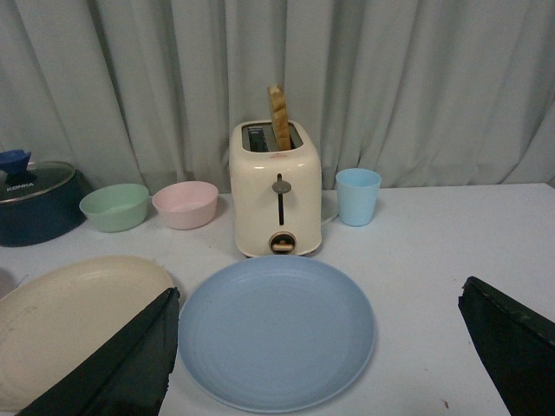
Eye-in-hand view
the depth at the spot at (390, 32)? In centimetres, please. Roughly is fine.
55
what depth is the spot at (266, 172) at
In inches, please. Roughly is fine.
18
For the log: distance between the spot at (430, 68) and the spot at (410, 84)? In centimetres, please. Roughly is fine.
4
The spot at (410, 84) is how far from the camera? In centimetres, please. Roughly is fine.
60
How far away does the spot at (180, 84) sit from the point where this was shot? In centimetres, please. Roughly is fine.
61
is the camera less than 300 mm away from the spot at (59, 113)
No.
